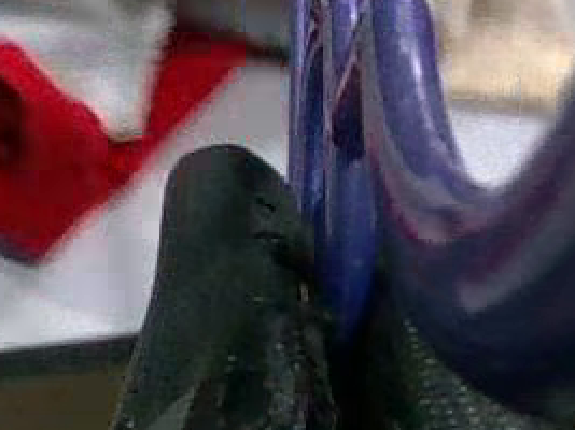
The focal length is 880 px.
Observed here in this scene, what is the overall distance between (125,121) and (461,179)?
0.258 metres

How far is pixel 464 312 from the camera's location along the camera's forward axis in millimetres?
62

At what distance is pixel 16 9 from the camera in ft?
0.999

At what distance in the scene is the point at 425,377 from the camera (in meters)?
0.066

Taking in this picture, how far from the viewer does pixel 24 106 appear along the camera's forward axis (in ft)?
0.877

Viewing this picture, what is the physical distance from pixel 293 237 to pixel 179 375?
0.061 feet

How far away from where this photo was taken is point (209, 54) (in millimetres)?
353

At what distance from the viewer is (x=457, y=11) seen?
17.19 inches

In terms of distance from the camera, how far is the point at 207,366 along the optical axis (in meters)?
0.063

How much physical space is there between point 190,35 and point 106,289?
0.126 metres

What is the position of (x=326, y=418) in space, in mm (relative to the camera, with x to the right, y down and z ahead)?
(3, 14, 64)

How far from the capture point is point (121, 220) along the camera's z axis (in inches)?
11.49

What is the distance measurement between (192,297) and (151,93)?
0.272 metres

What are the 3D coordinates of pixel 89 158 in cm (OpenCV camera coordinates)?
(-6.2, -1.8, 27.5)

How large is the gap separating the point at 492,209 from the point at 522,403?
0.013 meters

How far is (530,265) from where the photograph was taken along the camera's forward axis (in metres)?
0.058

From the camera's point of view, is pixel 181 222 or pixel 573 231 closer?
pixel 573 231

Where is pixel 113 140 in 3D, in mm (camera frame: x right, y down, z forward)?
(-61, -26, 306)
